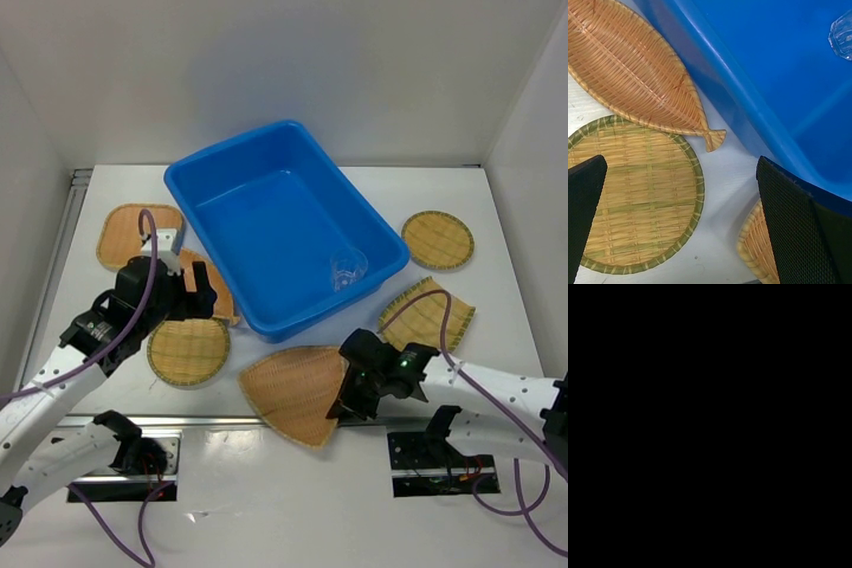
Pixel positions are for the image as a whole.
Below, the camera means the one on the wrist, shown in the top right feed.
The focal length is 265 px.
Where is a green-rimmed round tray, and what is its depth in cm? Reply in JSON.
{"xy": [637, 197], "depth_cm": 30.8}
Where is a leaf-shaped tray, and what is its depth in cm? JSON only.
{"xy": [620, 61], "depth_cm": 31.9}
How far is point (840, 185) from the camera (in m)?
0.213
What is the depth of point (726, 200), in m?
0.339
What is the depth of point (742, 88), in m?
0.203
